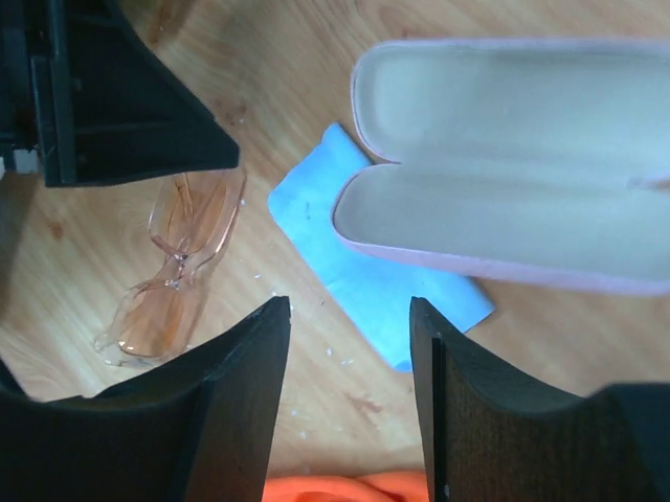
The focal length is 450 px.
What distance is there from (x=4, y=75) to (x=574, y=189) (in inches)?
9.20

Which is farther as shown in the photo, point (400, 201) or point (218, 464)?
point (400, 201)

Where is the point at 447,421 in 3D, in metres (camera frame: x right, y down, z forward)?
(0.021, 0.032, 0.083)

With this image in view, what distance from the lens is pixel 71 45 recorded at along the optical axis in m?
0.167

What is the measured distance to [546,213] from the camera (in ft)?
0.671

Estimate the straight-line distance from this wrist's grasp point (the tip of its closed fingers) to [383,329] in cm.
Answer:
10.8

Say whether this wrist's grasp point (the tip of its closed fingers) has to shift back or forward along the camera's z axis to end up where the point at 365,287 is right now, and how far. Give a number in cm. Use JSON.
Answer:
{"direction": "forward", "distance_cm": 10.7}

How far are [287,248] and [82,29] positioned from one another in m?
0.148

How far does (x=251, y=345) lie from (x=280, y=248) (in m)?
0.177

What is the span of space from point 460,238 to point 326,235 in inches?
3.34

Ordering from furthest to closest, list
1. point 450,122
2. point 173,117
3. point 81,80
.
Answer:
point 450,122, point 173,117, point 81,80

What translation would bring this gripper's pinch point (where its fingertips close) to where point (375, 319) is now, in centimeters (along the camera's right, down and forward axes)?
(1.8, 2.0, 10.5)

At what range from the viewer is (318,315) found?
10.57 inches

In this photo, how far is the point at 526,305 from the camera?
0.735 feet

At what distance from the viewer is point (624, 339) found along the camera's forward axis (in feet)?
0.679

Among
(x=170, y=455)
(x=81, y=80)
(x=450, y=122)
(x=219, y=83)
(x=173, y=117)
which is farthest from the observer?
(x=219, y=83)

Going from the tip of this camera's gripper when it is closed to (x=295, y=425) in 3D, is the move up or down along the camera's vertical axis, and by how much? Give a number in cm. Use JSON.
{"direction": "down", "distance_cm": 8.7}

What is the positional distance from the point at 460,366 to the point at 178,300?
25.0 cm

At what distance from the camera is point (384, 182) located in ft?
0.771

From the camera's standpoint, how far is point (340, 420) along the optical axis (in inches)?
10.39

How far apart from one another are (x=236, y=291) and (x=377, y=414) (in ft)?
0.378

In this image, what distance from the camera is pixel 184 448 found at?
0.067 m

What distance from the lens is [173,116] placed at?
0.201 meters

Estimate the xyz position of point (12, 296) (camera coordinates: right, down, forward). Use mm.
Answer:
(-252, 36, 368)

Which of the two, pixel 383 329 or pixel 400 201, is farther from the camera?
pixel 383 329

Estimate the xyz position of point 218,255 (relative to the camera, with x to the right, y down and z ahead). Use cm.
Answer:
(-7.4, 0.3, 29.4)

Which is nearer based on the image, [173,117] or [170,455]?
[170,455]
